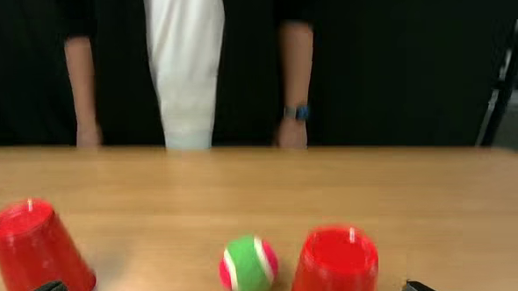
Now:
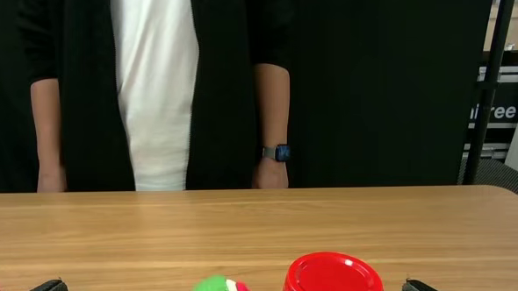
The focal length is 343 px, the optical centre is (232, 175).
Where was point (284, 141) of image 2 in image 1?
[304, 100]
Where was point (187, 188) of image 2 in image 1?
[213, 145]
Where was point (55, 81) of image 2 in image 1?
[87, 43]
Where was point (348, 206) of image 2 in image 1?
[361, 168]
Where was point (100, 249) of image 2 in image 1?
[142, 205]
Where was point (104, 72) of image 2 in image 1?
[134, 37]
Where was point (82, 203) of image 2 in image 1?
[120, 161]
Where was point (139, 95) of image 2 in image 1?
[168, 60]
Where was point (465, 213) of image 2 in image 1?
[471, 178]
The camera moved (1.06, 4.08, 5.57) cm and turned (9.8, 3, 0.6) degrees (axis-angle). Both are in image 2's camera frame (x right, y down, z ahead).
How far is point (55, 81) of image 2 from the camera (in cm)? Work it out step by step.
Match in image 1: (87, 43)
Lens distortion: small
Without the rotation = (87, 43) rotated by (-9.8, -3, -0.6) degrees = (72, 106)
Parallax in y = 106 − 81 = 25 px
Pixels from centre = 106 − 175 = -69 px
Depth = (focal length × move down − pixels from centre × move ahead) / parallax = (343 × 4.08 − (-69) × 5.57) / 25 = (1399.44 − (-384.33)) / 25 = 1783.77 / 25 = 71.4 cm
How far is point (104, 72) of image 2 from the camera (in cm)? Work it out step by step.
Match in image 1: (134, 37)
Lens distortion: small
Without the rotation = (134, 37) rotated by (-9.8, -3, -0.6) degrees = (119, 101)
Parallax in y = 101 − 72 = 29 px
Pixels from centre = 101 − 175 = -74 px
Depth = (focal length × move down − pixels from centre × move ahead) / parallax = (343 × 4.08 − (-74) × 5.57) / 29 = (1399.44 − (-412.18)) / 29 = 1811.62 / 29 = 62.5 cm
